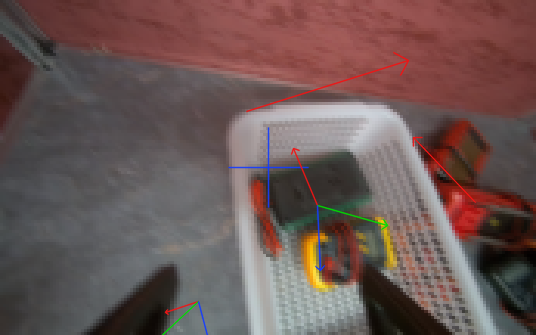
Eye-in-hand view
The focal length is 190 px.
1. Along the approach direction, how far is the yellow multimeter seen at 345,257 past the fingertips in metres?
Around 0.11 m forward.
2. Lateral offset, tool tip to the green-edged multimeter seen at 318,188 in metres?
Roughly 0.08 m to the right.
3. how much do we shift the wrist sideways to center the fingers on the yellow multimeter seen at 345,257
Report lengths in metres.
Roughly 0.11 m to the right.
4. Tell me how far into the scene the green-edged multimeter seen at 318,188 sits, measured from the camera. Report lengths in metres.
Approximately 0.29 m.
